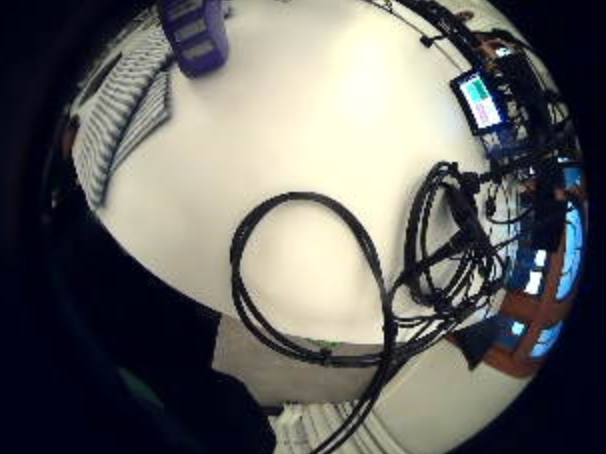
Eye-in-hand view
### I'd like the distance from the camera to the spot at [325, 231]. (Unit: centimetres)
Approx. 14.1cm.

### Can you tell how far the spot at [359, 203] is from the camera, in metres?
Approx. 0.143m.

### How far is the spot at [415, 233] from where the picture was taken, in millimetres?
Approx. 137mm.

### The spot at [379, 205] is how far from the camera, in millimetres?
Approx. 148mm.

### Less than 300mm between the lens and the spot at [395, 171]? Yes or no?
Yes.

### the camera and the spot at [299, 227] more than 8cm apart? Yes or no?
Yes.

